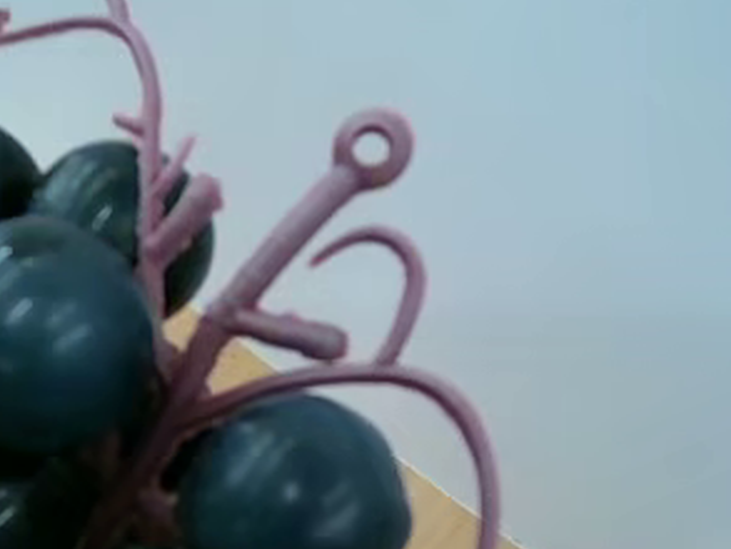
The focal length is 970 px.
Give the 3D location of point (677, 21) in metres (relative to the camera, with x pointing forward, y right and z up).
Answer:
(0.285, 0.087, 0.071)

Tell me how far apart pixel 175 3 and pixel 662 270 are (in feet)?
0.77

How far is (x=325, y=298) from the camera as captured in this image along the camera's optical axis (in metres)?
0.47

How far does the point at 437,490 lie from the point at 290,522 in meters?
0.42

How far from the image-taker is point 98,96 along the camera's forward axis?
19.89 inches

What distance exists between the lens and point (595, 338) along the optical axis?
1.215 feet

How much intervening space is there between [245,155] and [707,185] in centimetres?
21.8

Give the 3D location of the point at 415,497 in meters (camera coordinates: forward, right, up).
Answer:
(0.489, 0.025, -0.114)

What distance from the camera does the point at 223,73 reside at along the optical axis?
1.404 ft

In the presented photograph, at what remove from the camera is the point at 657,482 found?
1.278 ft

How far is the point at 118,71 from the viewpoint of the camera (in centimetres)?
48.2

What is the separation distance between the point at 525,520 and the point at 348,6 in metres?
0.25

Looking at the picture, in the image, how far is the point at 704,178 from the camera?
306mm

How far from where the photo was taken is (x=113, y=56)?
477mm

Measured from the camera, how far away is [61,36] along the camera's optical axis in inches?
19.59

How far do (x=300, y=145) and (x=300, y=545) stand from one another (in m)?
0.34

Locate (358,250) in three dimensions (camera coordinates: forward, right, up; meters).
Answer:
(0.437, -0.004, 0.010)
